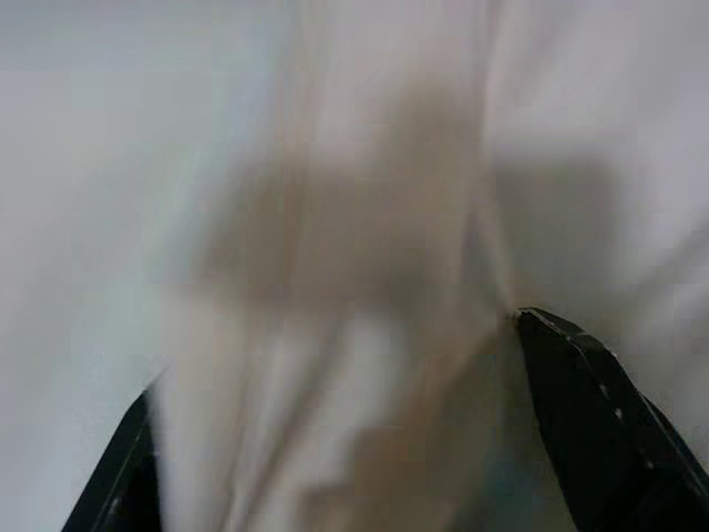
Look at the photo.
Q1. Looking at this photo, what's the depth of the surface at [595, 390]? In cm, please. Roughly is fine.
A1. ~7 cm

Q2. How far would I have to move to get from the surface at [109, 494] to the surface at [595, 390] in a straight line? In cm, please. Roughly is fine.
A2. ~8 cm

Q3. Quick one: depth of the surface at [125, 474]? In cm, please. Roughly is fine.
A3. ~7 cm

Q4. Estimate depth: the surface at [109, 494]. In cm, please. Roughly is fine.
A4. ~6 cm

